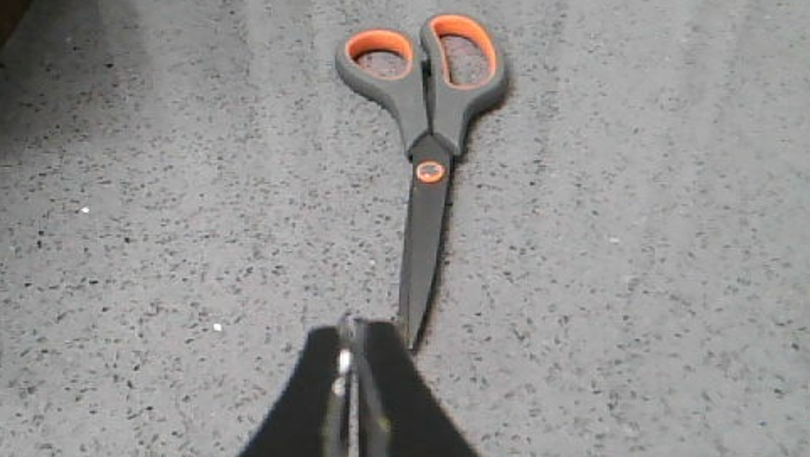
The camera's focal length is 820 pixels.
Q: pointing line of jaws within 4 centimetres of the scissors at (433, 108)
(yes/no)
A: no
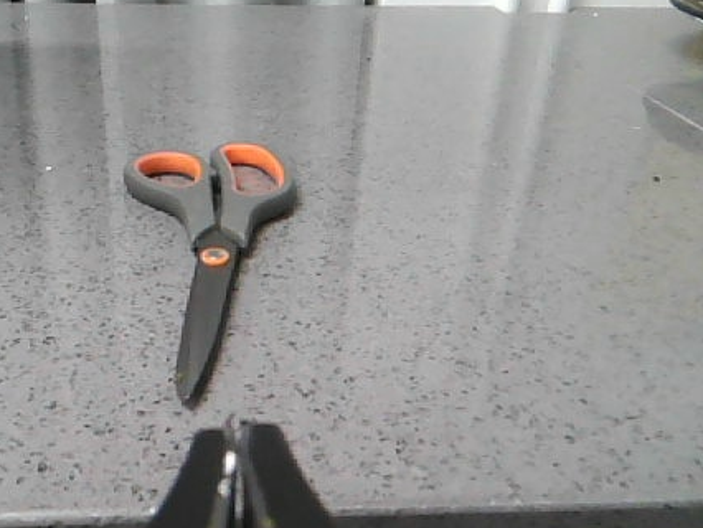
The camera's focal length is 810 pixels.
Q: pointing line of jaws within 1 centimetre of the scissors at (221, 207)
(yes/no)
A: no
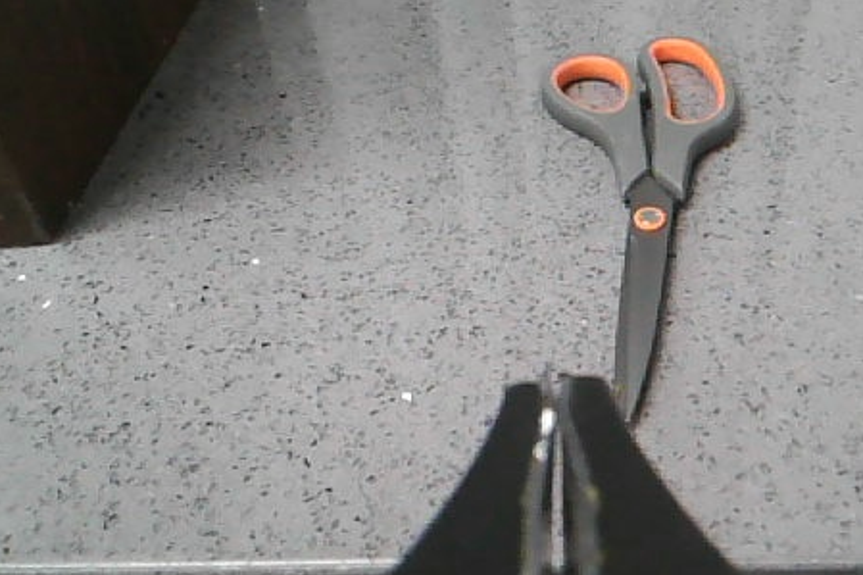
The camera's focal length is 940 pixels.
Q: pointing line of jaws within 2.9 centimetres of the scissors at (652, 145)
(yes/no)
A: no
